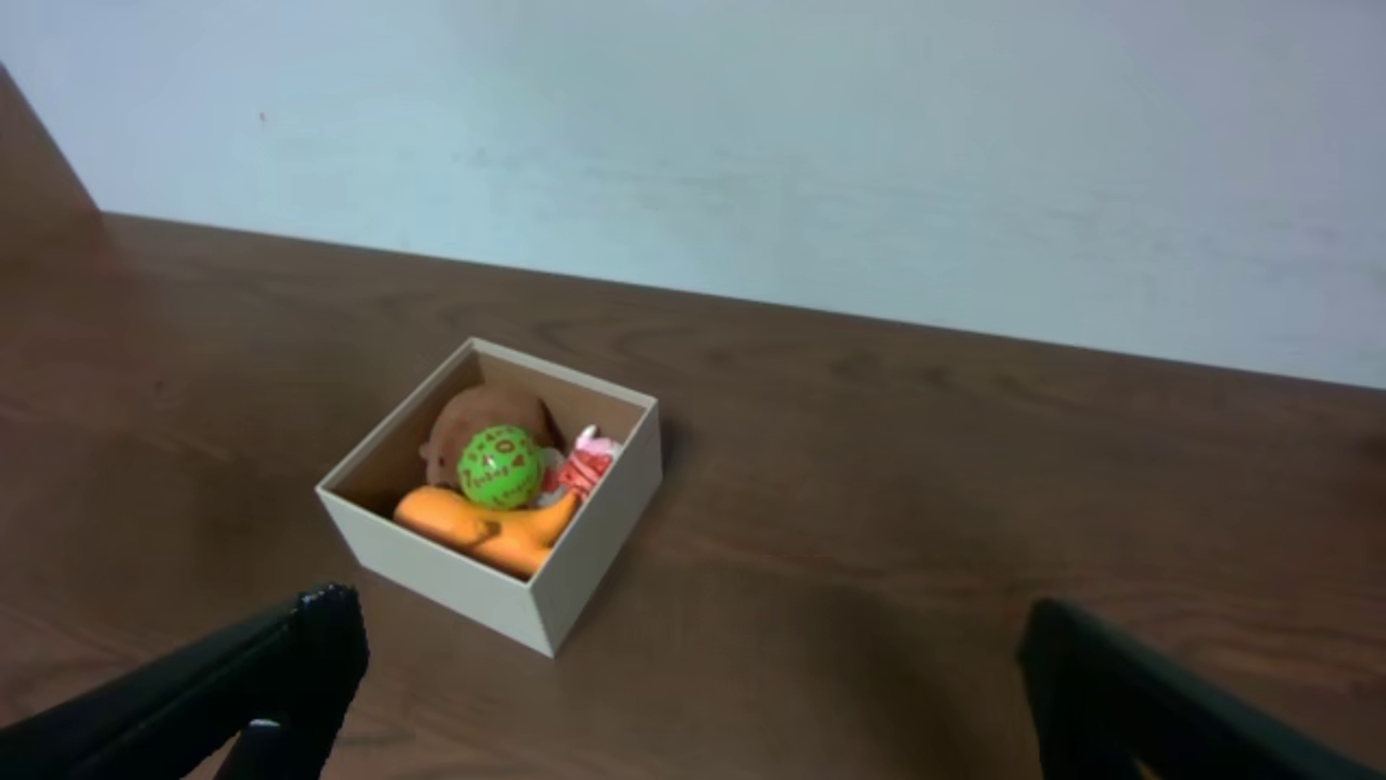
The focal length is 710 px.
(1) Find the distance between the yellow-orange toy at pixel (x=507, y=538) and the green ball-like toy at pixel (x=503, y=458).
Solution: 5.8 centimetres
(2) will need to grip the green ball-like toy at pixel (x=503, y=458), how wide is it
Solution: 6.2 centimetres
